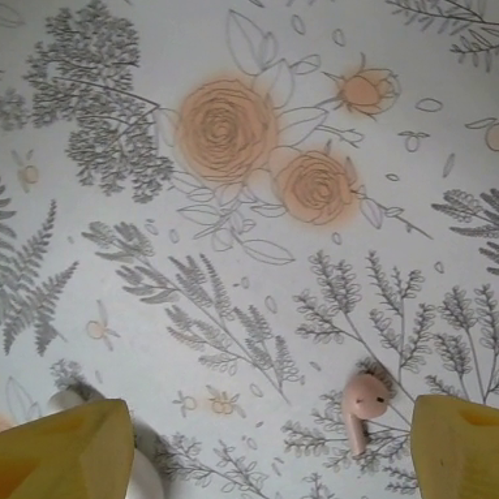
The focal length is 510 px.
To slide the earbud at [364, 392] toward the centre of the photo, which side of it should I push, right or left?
Right
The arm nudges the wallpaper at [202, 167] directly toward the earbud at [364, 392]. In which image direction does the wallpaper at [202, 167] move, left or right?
Right
